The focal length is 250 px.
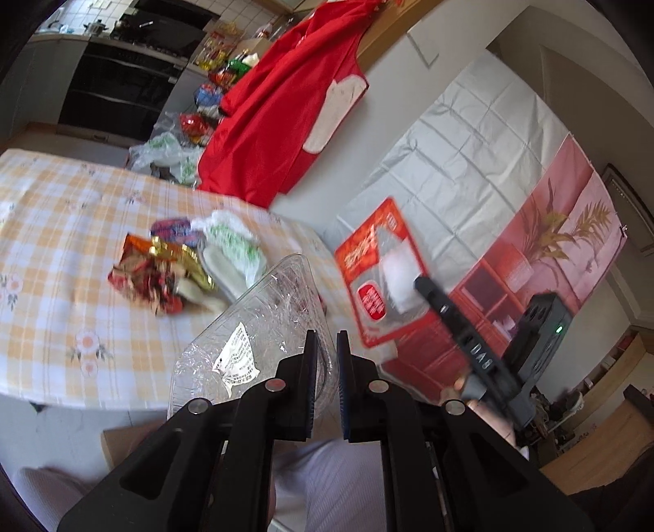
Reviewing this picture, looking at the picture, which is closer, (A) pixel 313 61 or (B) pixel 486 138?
(A) pixel 313 61

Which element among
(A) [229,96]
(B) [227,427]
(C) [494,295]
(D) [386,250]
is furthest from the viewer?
(C) [494,295]

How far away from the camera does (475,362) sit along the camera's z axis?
15.9cm

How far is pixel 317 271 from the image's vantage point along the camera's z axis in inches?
30.09

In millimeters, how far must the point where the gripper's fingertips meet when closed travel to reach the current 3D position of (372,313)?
172

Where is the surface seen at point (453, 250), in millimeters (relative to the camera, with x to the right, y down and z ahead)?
(513, -88, 910)

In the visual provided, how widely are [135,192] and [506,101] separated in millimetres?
1339

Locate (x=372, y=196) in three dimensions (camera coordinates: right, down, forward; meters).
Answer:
(0.188, -0.303, 0.968)

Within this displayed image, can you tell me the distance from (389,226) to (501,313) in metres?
0.992

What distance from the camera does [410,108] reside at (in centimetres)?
76.6

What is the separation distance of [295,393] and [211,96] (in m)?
1.534

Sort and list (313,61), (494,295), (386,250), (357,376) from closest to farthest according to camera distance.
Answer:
(357,376), (386,250), (313,61), (494,295)

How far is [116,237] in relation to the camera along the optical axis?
350mm

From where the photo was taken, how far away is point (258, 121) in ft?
1.920

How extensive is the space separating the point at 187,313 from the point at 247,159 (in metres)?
0.493

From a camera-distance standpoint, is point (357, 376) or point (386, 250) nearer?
point (357, 376)

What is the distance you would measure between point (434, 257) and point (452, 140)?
1.588ft

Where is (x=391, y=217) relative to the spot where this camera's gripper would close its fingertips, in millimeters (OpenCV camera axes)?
(70, -93, 126)

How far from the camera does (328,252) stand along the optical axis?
0.928 m

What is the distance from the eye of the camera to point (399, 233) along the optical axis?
251mm

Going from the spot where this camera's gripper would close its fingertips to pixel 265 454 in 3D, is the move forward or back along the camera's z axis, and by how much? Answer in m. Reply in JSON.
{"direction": "back", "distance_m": 0.082}

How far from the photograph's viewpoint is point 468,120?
0.756m

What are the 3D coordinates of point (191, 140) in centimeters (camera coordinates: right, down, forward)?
(-77.3, -76.2, 115.9)

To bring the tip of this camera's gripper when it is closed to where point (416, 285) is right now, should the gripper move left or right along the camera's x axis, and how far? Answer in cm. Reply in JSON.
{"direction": "right", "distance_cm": 8.4}

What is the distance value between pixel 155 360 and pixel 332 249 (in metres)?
0.881

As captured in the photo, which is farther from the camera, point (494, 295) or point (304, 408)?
point (494, 295)

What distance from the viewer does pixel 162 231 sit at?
16.38 inches
